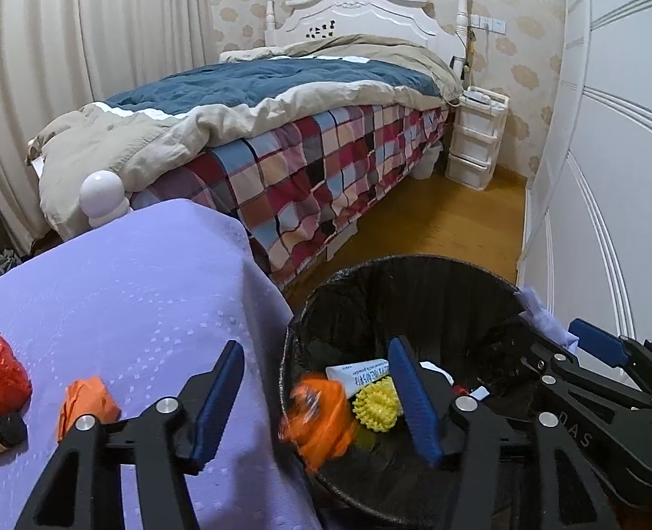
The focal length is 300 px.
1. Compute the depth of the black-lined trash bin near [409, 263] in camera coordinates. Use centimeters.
approx. 31.7 centimeters
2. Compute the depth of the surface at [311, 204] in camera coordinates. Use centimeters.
approx. 66.6 centimeters
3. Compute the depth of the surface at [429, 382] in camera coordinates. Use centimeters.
approx. 8.6 centimeters
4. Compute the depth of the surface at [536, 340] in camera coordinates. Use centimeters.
approx. 13.4 centimeters
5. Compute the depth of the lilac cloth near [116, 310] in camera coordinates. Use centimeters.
approx. 17.1 centimeters
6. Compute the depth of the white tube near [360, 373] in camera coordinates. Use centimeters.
approx. 30.7 centimeters
